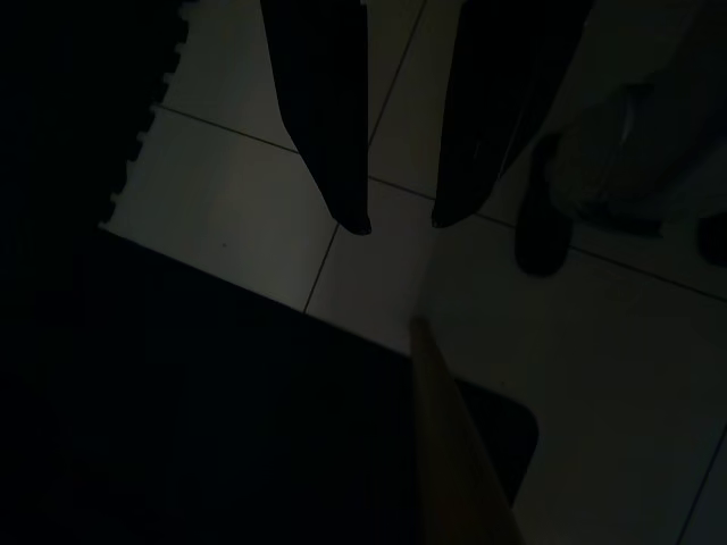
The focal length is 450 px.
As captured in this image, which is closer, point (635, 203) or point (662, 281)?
point (635, 203)

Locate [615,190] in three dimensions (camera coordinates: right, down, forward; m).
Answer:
(0.175, -0.063, 0.311)

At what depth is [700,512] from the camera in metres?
0.598

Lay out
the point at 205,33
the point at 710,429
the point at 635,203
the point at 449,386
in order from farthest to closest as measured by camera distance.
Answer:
1. the point at 205,33
2. the point at 710,429
3. the point at 449,386
4. the point at 635,203

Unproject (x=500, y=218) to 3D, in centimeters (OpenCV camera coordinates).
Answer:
(19.7, -8.9, 64.8)

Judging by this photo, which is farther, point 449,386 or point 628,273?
point 628,273

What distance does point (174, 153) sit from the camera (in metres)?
0.745

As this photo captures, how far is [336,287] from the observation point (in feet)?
2.253

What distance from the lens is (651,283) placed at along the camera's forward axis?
1.995 ft

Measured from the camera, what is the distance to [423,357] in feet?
1.560

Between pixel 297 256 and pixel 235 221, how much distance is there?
0.117 m

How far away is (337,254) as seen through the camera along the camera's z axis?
0.688 metres

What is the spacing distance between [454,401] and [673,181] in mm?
217

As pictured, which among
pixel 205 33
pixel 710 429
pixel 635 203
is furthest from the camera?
pixel 205 33

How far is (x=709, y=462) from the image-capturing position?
59.7 centimetres

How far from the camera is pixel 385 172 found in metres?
0.679

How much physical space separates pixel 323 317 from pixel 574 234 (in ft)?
1.246

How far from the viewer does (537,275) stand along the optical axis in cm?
63.5

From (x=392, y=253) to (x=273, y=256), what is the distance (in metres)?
0.187

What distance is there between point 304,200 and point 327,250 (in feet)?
0.283

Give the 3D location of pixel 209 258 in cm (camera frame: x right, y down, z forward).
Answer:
(-24.7, -3.6, 72.6)

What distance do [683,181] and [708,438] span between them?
53.1 centimetres
